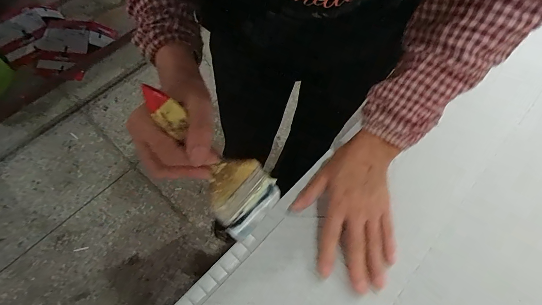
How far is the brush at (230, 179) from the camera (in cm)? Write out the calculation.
Edges: (142, 86), (266, 212)
Physical size across the line of sight: about 17.5 cm
Size in pixels = sqrt((266 - 142)^2 + (212 - 86)^2) = 177 px
Focal length: about 300 px
Distance from the camera = focal length * physical size / size in pixels = 300 * 17.5 / 177 = 29.7 cm
